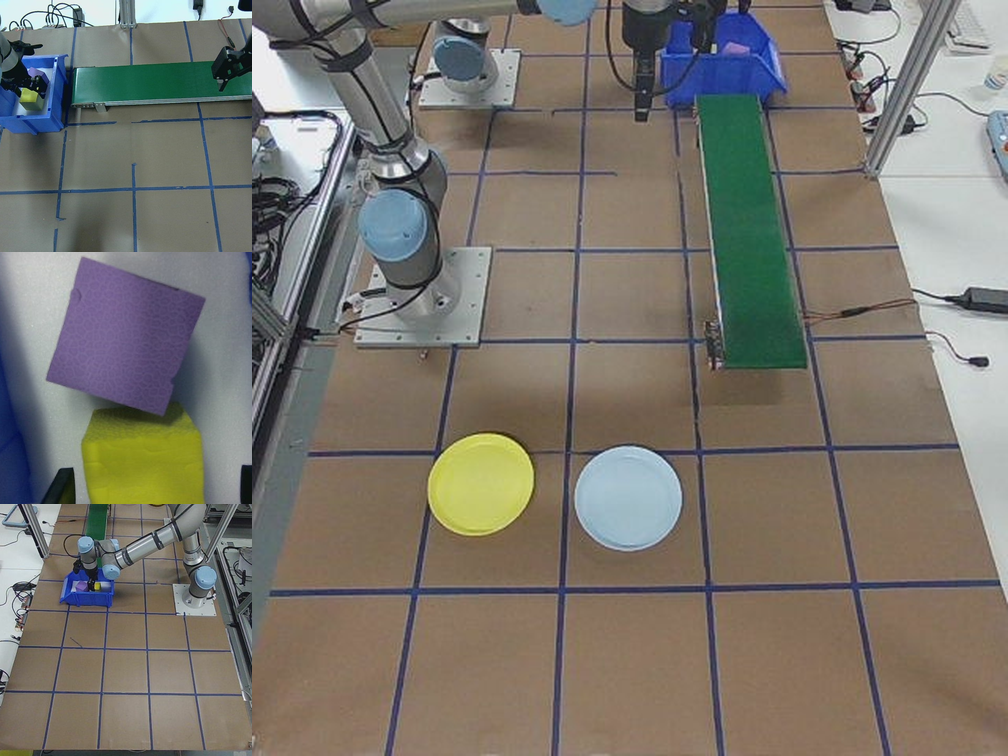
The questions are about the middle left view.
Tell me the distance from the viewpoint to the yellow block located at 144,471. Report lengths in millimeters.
Its depth is about 151 millimeters.
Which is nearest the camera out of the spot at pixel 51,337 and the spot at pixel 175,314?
The nearer one is the spot at pixel 175,314.
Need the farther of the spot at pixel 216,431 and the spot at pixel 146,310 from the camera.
The spot at pixel 216,431, by depth.
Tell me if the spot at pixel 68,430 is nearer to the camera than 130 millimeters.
No
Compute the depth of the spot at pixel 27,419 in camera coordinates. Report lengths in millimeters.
About 211 millimeters.
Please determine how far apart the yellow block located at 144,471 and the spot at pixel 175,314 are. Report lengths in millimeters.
Around 82 millimeters.
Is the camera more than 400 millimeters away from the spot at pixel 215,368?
No
